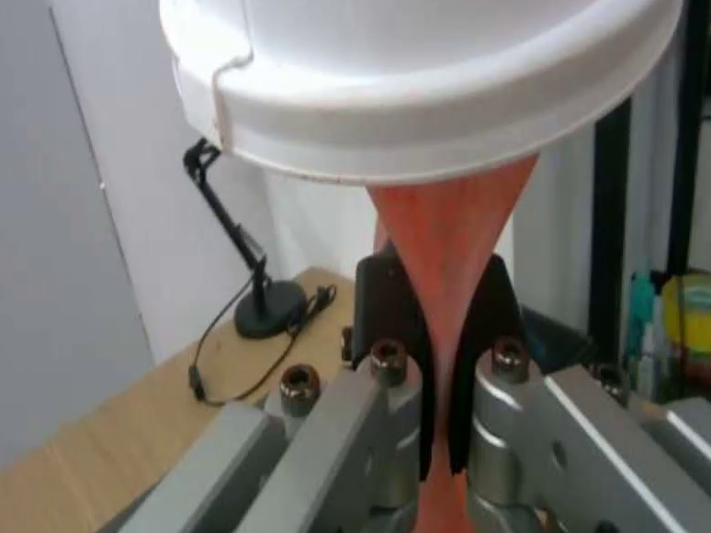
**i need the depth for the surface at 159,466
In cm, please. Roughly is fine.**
Approx. 65 cm.

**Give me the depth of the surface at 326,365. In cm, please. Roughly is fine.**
Approx. 75 cm.

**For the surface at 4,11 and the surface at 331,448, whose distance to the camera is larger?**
The surface at 4,11.

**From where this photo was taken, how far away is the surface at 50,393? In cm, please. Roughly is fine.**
Approx. 113 cm.

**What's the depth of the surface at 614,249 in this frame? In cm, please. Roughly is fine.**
Approx. 68 cm.

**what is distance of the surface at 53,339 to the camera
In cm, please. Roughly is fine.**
Approx. 111 cm.

